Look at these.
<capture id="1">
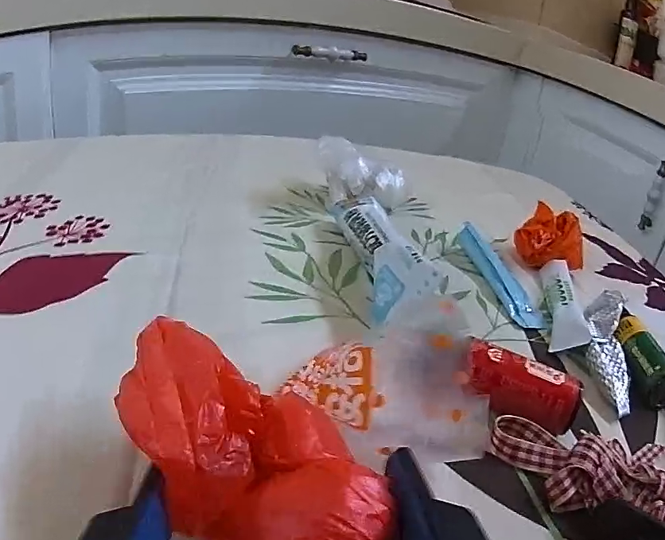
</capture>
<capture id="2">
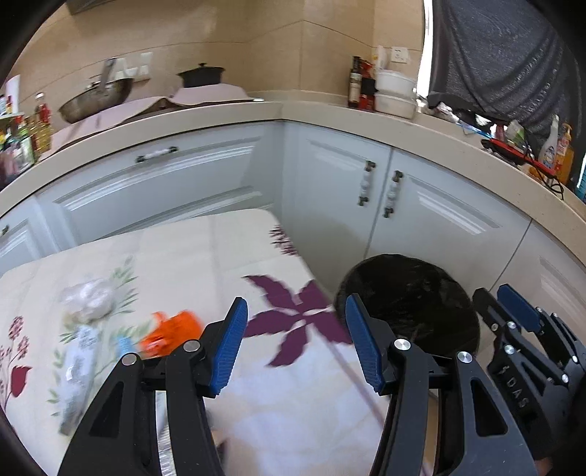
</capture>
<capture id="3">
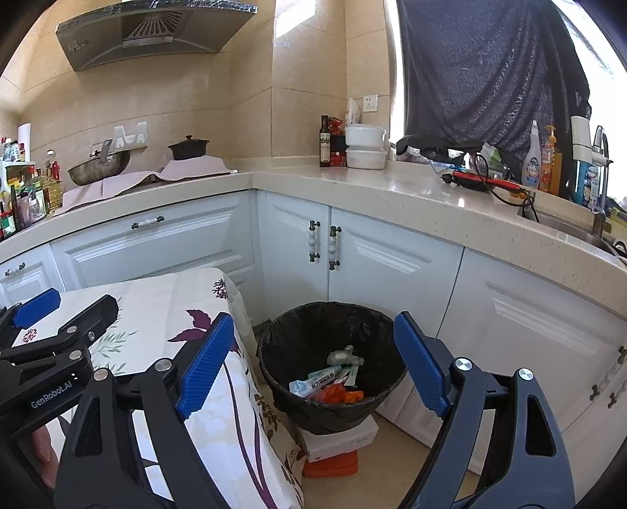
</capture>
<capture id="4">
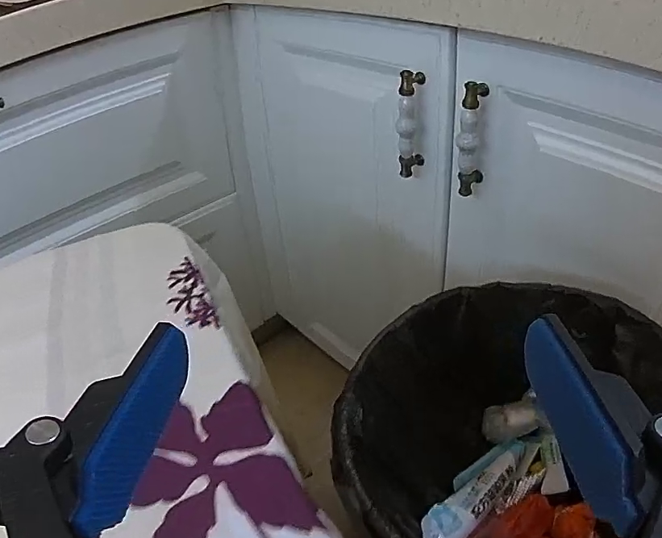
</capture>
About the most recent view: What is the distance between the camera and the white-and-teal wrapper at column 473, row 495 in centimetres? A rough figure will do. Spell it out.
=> thirty-six centimetres
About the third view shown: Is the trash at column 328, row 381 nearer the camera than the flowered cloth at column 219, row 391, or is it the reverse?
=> the flowered cloth
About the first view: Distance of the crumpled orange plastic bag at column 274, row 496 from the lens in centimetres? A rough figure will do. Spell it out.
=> ten centimetres
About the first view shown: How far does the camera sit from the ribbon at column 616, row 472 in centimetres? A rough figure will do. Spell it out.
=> fourteen centimetres
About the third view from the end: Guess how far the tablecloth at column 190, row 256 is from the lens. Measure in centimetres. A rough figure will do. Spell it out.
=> twenty-eight centimetres
